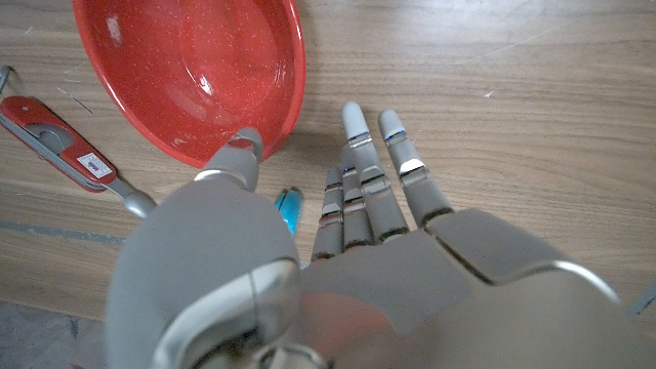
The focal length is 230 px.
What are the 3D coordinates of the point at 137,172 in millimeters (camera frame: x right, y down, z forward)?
(-230, -20, 284)

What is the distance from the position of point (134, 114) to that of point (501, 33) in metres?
0.292

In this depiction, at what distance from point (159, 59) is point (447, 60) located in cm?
24.5

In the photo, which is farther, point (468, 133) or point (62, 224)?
point (62, 224)

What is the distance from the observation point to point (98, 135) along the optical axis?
0.871 ft

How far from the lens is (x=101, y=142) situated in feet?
0.885

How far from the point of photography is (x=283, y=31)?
0.563 feet

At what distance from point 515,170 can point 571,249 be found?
0.119 m

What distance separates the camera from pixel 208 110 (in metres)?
0.225

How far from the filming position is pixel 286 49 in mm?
179

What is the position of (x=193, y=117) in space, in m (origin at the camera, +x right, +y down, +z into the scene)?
(-0.125, -0.065, 0.220)

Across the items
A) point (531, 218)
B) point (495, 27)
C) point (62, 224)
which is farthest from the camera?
point (62, 224)

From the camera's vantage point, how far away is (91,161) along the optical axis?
26.4 centimetres

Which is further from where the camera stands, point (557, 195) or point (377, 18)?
point (557, 195)

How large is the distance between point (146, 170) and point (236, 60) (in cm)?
17.9

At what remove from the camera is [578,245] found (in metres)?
0.242

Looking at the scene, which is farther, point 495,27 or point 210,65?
point 210,65

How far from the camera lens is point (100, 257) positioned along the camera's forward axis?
0.386 meters

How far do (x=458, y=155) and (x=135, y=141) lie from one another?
0.347 m

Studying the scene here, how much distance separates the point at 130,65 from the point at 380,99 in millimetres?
211

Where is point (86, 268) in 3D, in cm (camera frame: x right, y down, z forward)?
(-42.3, 12.8, 40.9)

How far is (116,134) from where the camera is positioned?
0.261 metres

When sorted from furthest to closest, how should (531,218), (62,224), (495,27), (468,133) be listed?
(62,224), (531,218), (468,133), (495,27)
